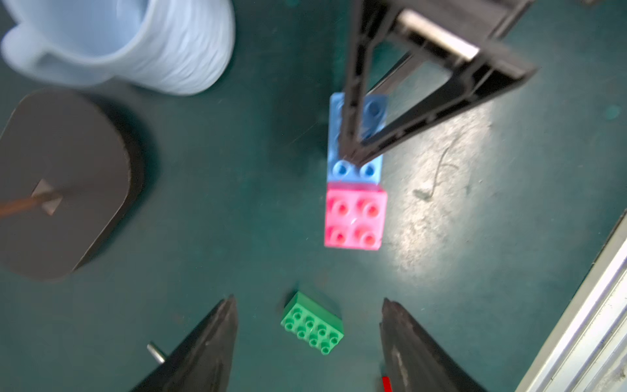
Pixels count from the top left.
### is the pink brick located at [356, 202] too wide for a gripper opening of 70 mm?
Nope.

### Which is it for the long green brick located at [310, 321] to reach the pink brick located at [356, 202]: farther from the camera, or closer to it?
Closer.

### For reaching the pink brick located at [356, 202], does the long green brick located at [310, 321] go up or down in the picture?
Up.

